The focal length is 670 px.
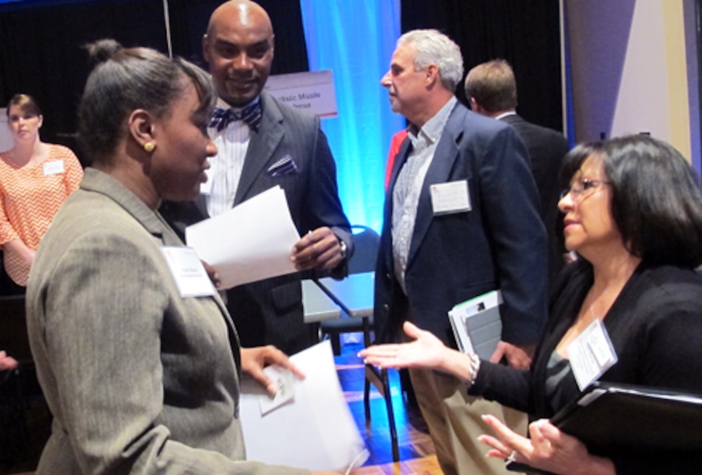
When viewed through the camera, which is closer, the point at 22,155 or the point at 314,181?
the point at 314,181

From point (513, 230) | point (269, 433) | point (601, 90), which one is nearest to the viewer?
point (269, 433)

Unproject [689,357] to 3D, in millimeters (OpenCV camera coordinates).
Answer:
(651, 230, 1282)

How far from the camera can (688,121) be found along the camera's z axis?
13.7 ft

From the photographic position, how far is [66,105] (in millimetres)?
5371

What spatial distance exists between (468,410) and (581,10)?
4.34m

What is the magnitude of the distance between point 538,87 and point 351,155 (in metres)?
1.75

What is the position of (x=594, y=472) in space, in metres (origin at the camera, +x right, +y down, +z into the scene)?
(0.48, 0.46, 1.31)

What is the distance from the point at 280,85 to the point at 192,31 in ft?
3.34

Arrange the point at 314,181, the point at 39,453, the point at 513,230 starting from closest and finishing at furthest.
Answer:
the point at 314,181 < the point at 513,230 < the point at 39,453

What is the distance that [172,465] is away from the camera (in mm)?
914

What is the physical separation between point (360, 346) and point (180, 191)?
4728 millimetres

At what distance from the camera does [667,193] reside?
1.45m

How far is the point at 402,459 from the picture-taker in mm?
3418

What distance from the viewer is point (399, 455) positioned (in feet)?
11.4

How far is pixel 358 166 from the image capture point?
5918 mm

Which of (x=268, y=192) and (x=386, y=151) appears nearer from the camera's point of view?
(x=268, y=192)

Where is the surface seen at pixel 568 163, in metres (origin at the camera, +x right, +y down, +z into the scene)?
(0.55, -0.19, 1.69)

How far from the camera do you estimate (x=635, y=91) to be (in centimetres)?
485

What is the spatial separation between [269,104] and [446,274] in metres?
0.92

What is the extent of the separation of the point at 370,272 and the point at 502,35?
2.67 m

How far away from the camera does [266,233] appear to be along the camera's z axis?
5.21 feet
